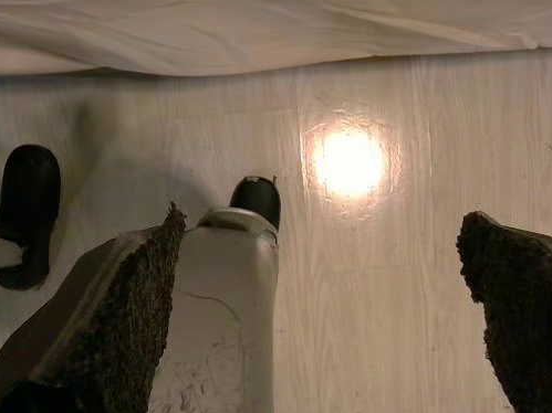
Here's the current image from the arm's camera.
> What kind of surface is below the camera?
A pale wood-look floor
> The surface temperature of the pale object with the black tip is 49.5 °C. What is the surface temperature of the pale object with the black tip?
49.5 °C
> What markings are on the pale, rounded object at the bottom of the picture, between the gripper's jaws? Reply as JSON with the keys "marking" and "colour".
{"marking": "thin scribbled lines or scratches", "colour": "dark"}
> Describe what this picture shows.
Two dark, rough-edged gripper jaws reach over a pale floor with a bright reflection, with a scuffed pale object with a black tip between them, a black shoe-like object at the left and light fabric along the top.
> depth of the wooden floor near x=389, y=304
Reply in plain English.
The camera is 676 millimeters from the wooden floor near x=389, y=304.
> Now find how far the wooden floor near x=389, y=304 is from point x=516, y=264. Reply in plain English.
roughly 621 millimeters
